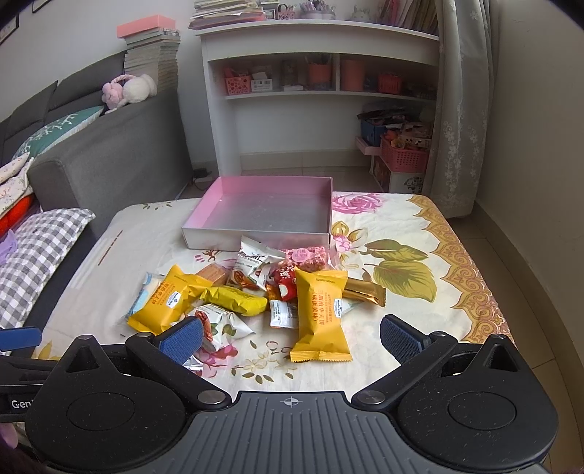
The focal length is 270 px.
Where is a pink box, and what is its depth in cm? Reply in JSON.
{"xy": [278, 211], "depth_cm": 51.4}
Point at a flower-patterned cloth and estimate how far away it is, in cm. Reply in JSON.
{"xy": [394, 241], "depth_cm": 43.8}
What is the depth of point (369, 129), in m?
1.12
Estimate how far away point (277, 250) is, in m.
0.37
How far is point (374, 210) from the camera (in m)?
0.51
